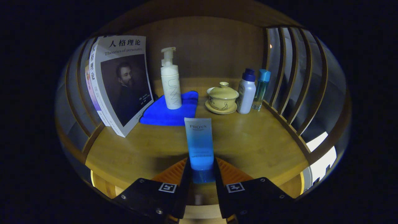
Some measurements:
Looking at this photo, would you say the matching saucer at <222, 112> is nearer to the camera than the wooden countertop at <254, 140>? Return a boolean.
false
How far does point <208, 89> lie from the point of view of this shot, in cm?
Measured from the camera, point <208, 89> is 28.1cm away.
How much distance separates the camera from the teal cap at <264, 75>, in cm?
In this image, the depth of the teal cap at <264, 75> is roughly 20.8cm.
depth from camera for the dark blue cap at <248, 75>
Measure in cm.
Relative to the camera, the dark blue cap at <248, 75> sits at a depth of 19.6cm.
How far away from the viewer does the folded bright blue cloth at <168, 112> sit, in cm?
Looking through the camera, the folded bright blue cloth at <168, 112> is about 23.1cm away.
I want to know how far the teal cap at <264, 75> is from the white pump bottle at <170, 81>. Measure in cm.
The actual distance between the teal cap at <264, 75> and the white pump bottle at <170, 81> is close to 23.6cm.
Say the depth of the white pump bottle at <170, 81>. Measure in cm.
Looking through the camera, the white pump bottle at <170, 81> is about 20.2cm away.
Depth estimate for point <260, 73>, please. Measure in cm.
Point <260, 73> has a depth from the camera of 22.2cm.
